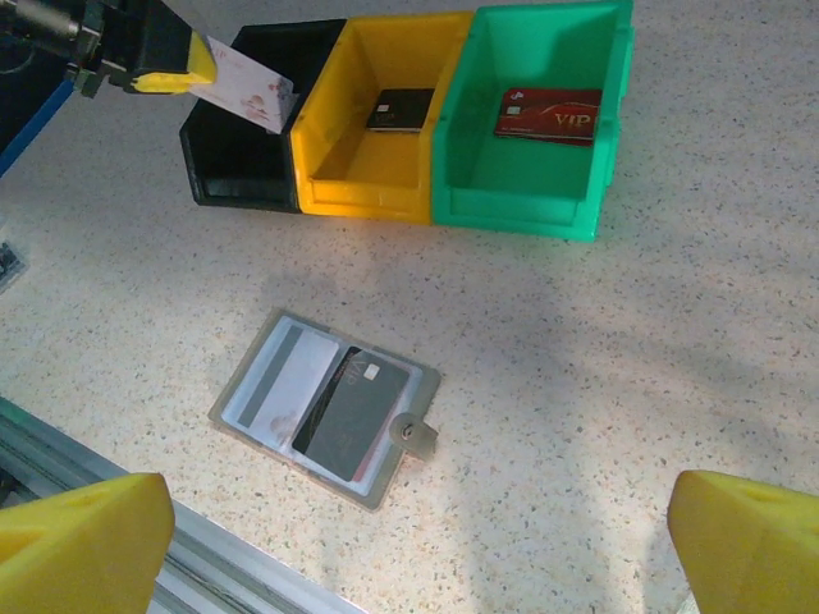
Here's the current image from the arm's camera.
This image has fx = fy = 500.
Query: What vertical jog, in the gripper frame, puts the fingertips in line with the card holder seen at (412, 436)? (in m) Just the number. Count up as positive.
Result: -0.136
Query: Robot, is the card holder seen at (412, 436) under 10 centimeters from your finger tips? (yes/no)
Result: No
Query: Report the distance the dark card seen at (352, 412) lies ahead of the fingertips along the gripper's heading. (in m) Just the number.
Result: 0.219
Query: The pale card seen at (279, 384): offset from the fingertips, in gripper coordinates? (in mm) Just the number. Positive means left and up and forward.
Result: (103, -146, 249)
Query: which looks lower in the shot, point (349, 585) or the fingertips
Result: Point (349, 585)
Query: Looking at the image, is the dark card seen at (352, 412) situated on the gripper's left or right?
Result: left
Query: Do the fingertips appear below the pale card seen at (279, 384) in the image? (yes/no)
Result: Yes
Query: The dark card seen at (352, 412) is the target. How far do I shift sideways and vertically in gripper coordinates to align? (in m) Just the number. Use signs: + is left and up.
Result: (0.044, -0.149)
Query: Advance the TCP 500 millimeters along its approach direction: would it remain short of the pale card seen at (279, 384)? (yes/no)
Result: No
